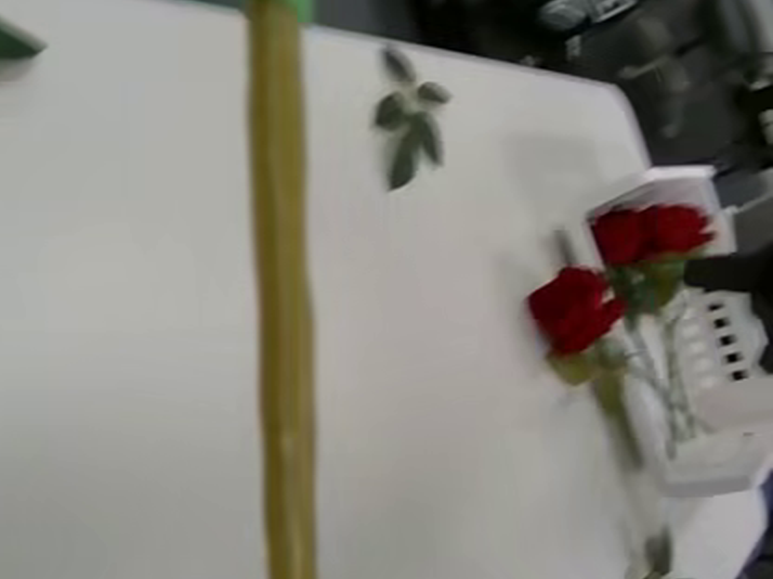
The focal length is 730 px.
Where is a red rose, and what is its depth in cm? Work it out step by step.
Location: (576, 308)
Endpoints: (542, 331), (607, 285)
Apparent size = √((607 − 542)² + (331 − 285)²) = 80 px
Physical size ≈ 8.0 cm
Depth = focal length × physical size ÷ apparent size = 730 × 8.0 ÷ 80 = 73.0 cm
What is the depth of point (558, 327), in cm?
74.3
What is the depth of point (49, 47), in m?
0.449
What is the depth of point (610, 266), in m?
0.878
